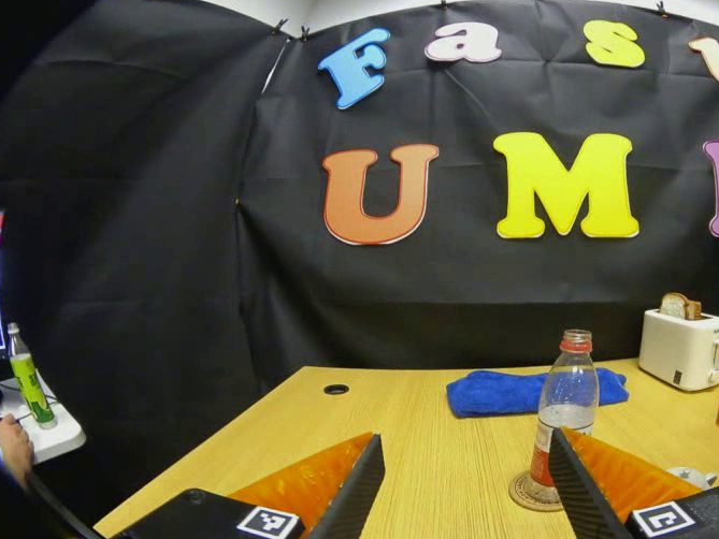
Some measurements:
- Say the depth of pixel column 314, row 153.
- 88.1 centimetres
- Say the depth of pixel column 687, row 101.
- 53.0 centimetres
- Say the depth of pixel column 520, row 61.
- 70.7 centimetres
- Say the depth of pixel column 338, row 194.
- 84.5 centimetres
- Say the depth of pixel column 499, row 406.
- 48.4 centimetres
